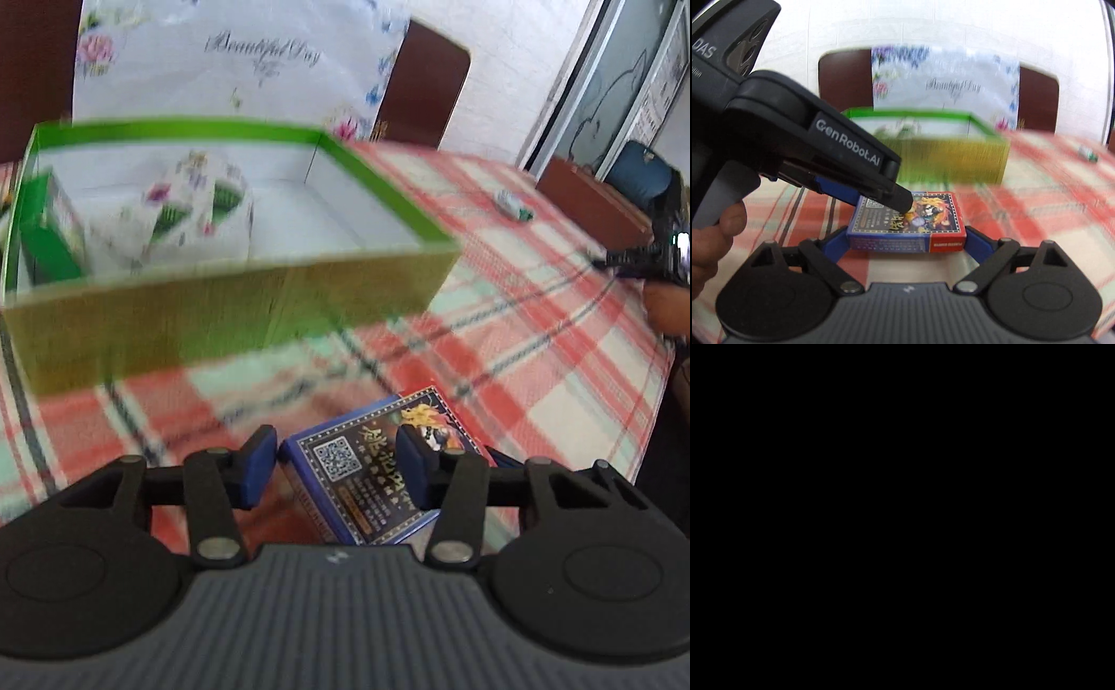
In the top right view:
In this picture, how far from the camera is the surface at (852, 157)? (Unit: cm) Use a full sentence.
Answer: The distance from the camera to the surface at (852, 157) is 7.8 centimeters.
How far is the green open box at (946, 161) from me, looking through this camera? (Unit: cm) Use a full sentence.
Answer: The green open box at (946, 161) lies at roughly 24.9 centimeters from the camera.
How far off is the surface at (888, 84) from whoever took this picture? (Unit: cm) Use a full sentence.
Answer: Seen from the camera, the surface at (888, 84) lies at a depth of 51.3 centimeters.
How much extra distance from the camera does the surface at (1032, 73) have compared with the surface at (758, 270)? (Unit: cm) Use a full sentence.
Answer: From the viewpoint, the surface at (1032, 73) is farther than the surface at (758, 270) by approximately 45.6 centimeters.
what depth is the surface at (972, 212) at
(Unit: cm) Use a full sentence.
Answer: The surface at (972, 212) appears at a camera distance of 21.4 centimeters.
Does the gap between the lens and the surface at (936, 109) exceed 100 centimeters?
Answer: No.
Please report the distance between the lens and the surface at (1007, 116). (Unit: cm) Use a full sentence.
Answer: The surface at (1007, 116) lies at roughly 57.6 centimeters from the camera.
